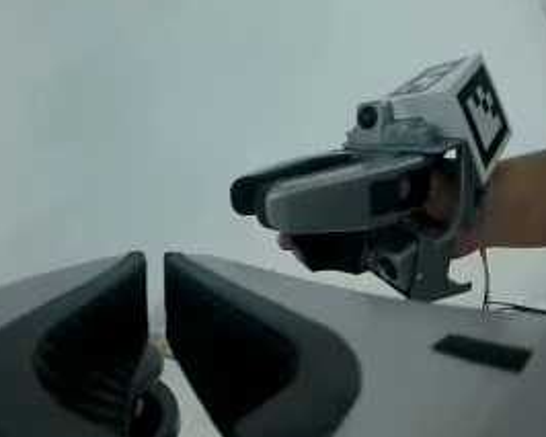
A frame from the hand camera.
Query: Pixel <337, 142>: how much farther than pixel <226, 87>, in mm?
Result: 157
Query: closest to cam between pixel <352, 117> and pixel <97, 156>?
Result: pixel <97, 156>
Query: Estimate how far from the lens pixel <107, 208> is. In mm, please.
Result: 717
Query: From pixel <337, 142>, how far is pixel <352, 117>, in mm?
Result: 89
Query: From the camera, how far is pixel <179, 11>, in mm?
Result: 672
Query: Please report the distance between the lens and pixel <76, 191>. In mm, please.
Result: 675
Query: Estimate the distance that separates pixel <179, 11> and pixel <226, 87>. In mm, please.
Result: 251
